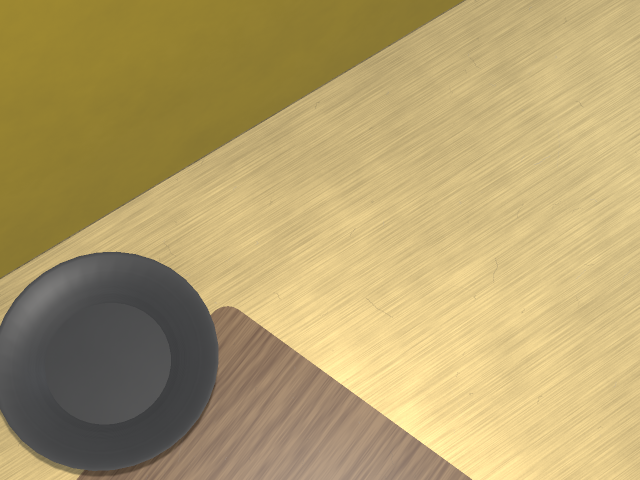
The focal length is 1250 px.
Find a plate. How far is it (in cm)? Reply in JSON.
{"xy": [106, 361], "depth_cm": 89.5}
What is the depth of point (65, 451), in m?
0.861
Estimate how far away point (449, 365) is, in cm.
90.1
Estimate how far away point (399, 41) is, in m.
0.995
